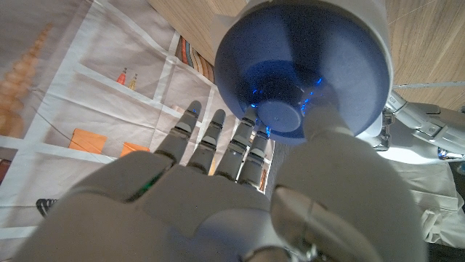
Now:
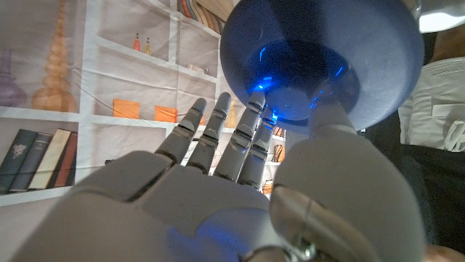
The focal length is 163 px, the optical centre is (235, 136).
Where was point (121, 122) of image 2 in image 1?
[77, 155]
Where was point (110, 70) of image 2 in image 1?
[82, 99]
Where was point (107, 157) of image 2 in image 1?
[41, 196]
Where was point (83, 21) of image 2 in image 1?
[66, 47]
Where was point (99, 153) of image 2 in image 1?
[33, 190]
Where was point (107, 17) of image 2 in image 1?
[96, 48]
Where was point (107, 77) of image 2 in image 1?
[76, 105]
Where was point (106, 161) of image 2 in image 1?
[39, 201]
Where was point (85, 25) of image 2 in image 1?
[67, 51]
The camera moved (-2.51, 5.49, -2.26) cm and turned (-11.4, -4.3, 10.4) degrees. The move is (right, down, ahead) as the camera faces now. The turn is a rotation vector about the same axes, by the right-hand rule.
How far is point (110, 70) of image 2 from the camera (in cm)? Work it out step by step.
In image 1: (82, 99)
Lens distortion: small, but non-square pixels can throw off triangulation
Depth ≈ 37.5 cm
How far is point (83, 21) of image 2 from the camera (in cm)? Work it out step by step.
In image 1: (66, 47)
Lens distortion: small, but non-square pixels can throw off triangulation
Depth ≈ 33.8 cm
